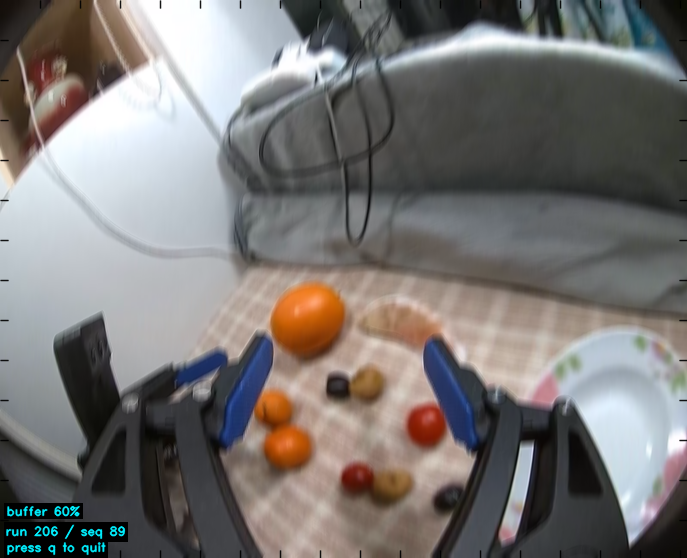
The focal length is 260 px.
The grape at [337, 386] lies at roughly 21.0 cm from the camera.
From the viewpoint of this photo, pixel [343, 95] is 21.1 cm away.
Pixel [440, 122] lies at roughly 18.9 cm from the camera.
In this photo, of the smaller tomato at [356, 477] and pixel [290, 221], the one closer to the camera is the smaller tomato at [356, 477].
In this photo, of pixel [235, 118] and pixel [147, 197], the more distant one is pixel [235, 118].
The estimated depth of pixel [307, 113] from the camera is 24.8 cm.
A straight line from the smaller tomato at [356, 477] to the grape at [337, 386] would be 8.1 cm long.
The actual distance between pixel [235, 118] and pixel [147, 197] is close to 18.5 cm.
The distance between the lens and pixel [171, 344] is 34.0 cm.
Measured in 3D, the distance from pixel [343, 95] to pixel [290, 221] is 19.2 cm.
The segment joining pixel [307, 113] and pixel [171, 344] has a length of 38.0 cm.
